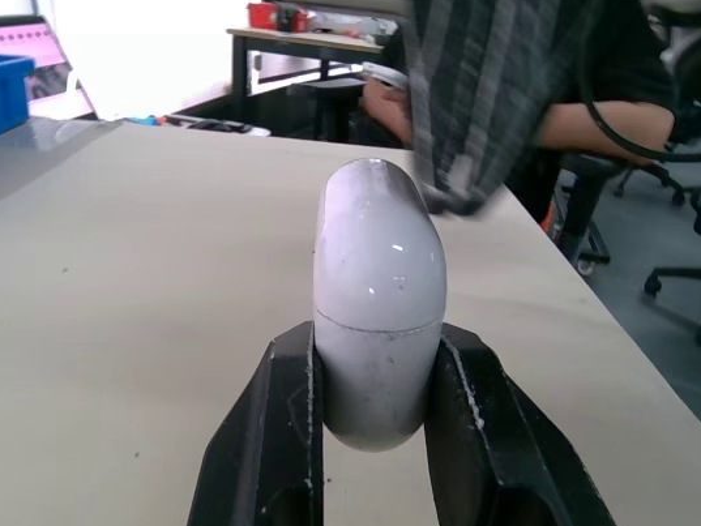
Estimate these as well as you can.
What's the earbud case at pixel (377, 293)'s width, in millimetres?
about 20 millimetres
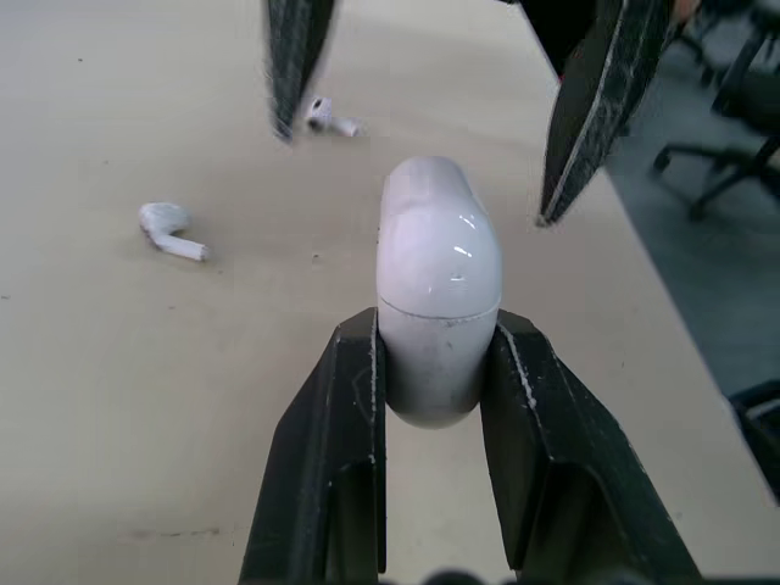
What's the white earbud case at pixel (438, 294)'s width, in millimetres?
about 20 millimetres
